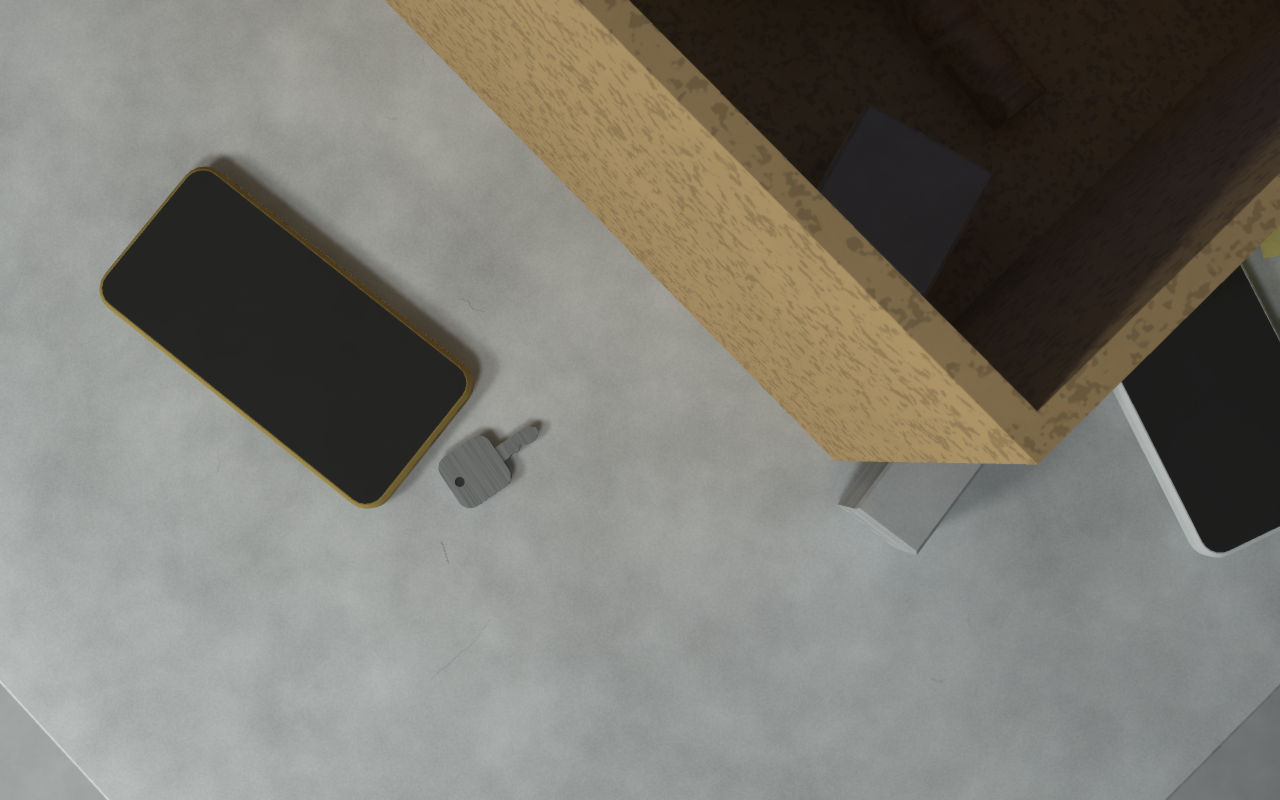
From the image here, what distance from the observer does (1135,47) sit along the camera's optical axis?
427mm

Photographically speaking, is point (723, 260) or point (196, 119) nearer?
point (723, 260)

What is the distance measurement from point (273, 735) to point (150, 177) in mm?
235

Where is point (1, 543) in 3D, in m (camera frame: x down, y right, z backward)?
(0.059, -0.260, -0.422)

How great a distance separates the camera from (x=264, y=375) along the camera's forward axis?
417 mm

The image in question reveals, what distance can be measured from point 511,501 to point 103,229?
0.204 metres

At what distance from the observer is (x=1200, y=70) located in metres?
0.426

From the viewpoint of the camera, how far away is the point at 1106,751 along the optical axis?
41.4 centimetres

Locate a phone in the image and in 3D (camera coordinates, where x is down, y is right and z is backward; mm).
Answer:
(286, 337), at (-25, -143, -418)

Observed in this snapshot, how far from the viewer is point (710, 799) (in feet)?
1.359

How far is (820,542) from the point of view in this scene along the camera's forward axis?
1.377 ft

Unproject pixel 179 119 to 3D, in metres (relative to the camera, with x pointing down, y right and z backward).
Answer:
(-0.117, -0.192, -0.432)

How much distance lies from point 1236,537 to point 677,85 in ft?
1.076

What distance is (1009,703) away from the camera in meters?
0.416

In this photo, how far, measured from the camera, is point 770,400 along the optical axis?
42.3cm

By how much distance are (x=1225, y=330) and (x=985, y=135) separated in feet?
0.405

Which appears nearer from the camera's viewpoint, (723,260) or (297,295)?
(723,260)
